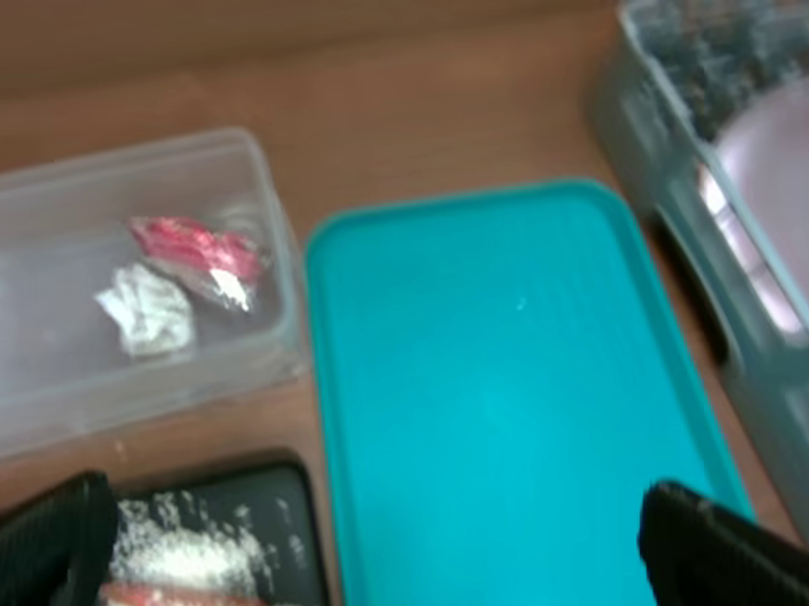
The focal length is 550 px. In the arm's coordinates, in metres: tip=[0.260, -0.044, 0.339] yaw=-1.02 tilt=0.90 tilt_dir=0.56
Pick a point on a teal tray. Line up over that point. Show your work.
Teal tray: at (511, 400)
Spot straight below the gripper: (378, 551)
Gap right in the picture ≈ 0.107 m
Gap up in the picture ≈ 0.114 m
Picture right, in the arm's axes = (cos(yaw), sin(yaw)) = (cos(-1.02), sin(-1.02)) = (0.523, -0.852)
Picture up, in the arm's axes = (-sin(yaw), cos(yaw)) = (0.852, 0.523)
Move = gap right × picture right + gap up × picture up = 0.107 × (0.523, -0.852) + 0.114 × (0.852, 0.523) = (0.153, -0.032) m
Target = tip + move = (0.260, -0.044) + (0.153, -0.032) = (0.413, -0.076) m
Distance to move = √(0.153² + (-0.032)²) = 0.156 m
Already lined up (within 0.02 m)? 0.156 ≥ 0.02, so no
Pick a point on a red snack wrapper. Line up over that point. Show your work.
Red snack wrapper: at (212, 259)
Spot straight below the gripper: (378, 551)
Gap right in the picture ≈ -0.143 m
Gap up in the picture ≈ 0.223 m
Picture right, in the arm's axes = (cos(yaw), sin(yaw)) = (cos(-1.02), sin(-1.02)) = (0.523, -0.852)
Picture up, in the arm's axes = (-sin(yaw), cos(yaw)) = (0.852, 0.523)
Move = gap right × picture right + gap up × picture up = -0.143 × (0.523, -0.852) + 0.223 × (0.852, 0.523) = (0.115, 0.238) m
Target = tip + move = (0.260, -0.044) + (0.115, 0.238) = (0.375, 0.194) m
Distance to move = √(0.115² + 0.238²) = 0.264 m
Already lined up (within 0.02 m)? 0.264 ≥ 0.02, so no
